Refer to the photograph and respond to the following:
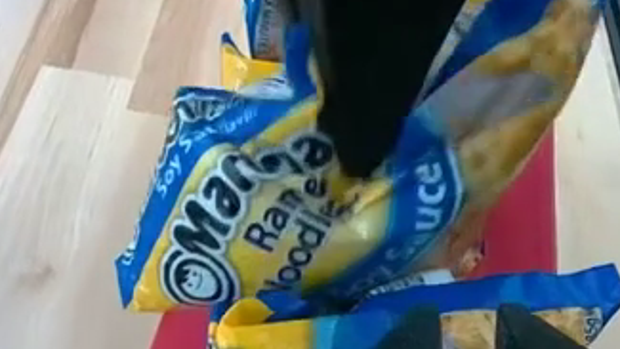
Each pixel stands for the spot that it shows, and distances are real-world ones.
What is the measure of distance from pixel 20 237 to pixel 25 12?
0.438 ft

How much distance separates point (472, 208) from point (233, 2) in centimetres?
24.8

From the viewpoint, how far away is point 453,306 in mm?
151

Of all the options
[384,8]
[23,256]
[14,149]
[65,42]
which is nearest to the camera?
[384,8]

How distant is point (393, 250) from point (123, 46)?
0.234m

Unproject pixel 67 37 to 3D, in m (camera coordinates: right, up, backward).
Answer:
(-0.119, 0.068, -0.340)

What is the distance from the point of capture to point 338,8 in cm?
12.6

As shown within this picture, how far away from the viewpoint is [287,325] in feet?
0.478

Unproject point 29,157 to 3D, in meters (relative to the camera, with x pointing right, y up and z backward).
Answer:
(-0.121, 0.007, -0.296)

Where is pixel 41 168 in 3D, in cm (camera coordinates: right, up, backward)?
(-11.5, 0.2, -29.3)

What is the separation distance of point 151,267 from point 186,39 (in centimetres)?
20.2

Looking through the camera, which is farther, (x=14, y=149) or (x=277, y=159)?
(x=14, y=149)

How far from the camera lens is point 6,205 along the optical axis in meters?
0.281

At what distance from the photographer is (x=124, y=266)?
18.0 centimetres

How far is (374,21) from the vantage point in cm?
13.1

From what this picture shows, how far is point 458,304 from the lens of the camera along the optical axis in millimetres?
151

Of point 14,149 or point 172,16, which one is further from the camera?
point 172,16

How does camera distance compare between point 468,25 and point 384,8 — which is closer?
point 384,8

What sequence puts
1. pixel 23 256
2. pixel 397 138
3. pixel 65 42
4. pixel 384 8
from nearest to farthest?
pixel 384 8 → pixel 397 138 → pixel 23 256 → pixel 65 42

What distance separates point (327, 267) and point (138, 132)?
0.179 metres

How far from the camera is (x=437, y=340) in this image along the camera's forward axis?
0.084 m

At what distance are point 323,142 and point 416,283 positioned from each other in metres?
0.045

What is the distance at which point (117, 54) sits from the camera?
33.7cm
